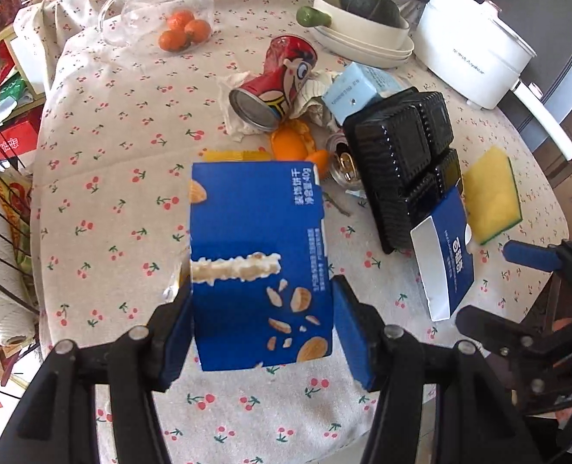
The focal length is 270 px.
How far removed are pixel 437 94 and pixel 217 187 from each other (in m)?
0.193

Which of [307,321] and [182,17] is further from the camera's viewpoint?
[182,17]

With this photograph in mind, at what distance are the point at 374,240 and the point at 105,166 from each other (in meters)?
0.242

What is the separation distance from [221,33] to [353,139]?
301 mm

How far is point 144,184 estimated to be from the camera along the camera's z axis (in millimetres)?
193

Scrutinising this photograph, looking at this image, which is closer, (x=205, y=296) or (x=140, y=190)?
(x=205, y=296)

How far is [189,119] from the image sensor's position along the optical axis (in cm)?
22.7

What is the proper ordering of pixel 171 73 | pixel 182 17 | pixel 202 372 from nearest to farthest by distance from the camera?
pixel 202 372 → pixel 171 73 → pixel 182 17

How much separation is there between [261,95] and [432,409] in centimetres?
27.8

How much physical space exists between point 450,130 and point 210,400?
0.278 m

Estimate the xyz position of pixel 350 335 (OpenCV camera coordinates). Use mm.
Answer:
(23, 37, 88)

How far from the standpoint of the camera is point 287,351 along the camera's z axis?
104 mm

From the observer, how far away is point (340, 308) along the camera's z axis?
100mm

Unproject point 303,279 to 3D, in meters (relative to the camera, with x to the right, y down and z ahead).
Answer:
(0.007, 0.019, 0.108)

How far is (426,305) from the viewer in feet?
0.643

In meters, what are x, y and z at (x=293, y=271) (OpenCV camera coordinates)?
(0.003, 0.016, 0.107)

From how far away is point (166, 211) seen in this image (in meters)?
0.188

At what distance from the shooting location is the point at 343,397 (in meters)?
0.157

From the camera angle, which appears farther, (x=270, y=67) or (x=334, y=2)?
(x=334, y=2)

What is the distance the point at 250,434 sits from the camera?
0.137 metres

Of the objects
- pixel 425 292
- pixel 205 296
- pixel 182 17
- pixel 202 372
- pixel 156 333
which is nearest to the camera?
pixel 156 333

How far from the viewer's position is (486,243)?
22.2 centimetres

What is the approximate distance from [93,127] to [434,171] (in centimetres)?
32.2
